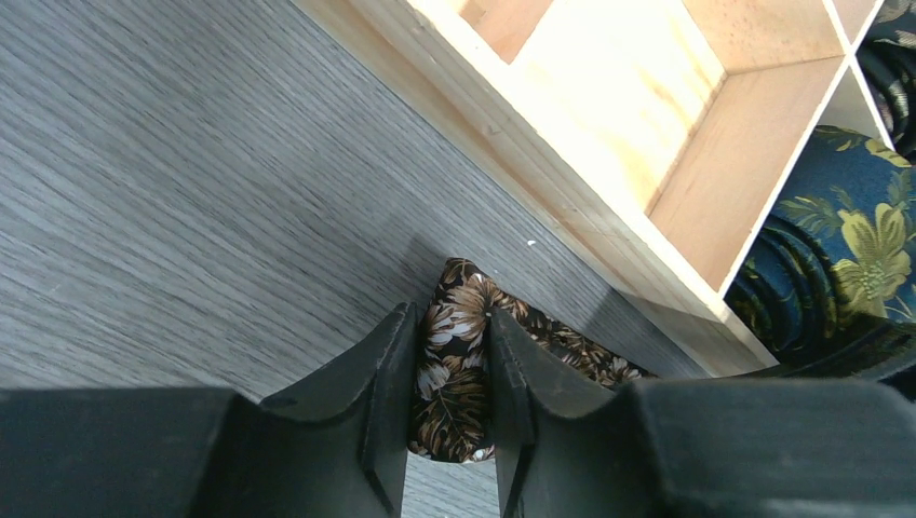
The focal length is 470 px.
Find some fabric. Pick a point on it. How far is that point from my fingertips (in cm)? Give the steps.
Where the fingertips would meet: at (450, 318), depth ≈ 14.9 cm
Fabric: at (825, 274), depth ≈ 16.5 cm
Ahead = object depth − fingertip depth = 16.5 − 14.9 = 1.6 cm
Right of the fingertips ≈ 13.4 cm
Down from the fingertips ≈ -1.3 cm
Total distance = √(ahead² + right² + down²) = √(1.6² + 13.4² + (-1.3)²) = 13.6 cm
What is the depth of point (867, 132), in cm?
19.3
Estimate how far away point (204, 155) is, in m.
0.126
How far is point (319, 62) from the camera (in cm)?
13.6
